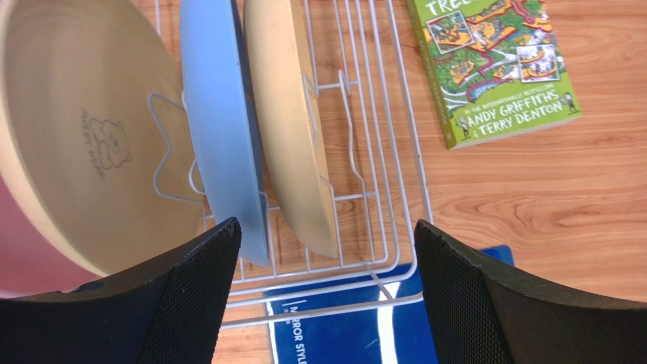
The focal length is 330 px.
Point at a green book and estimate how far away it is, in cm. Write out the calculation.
Pixel: (494, 68)
Opposite edges: (427, 78), (556, 41)
Size in the image = sqrt((556 - 427)^2 + (78 - 41)^2) = 134 px
True size ≈ 13.4 cm
Depth = focal length * true size / size in the image = 330 * 13.4 / 134 = 33.0 cm
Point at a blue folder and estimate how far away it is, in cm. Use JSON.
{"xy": [357, 333], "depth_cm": 30.8}
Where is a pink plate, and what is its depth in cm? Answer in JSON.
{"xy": [15, 254], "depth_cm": 20.4}
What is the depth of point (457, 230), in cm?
33.0
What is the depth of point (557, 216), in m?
0.33
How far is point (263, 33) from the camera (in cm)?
13.0
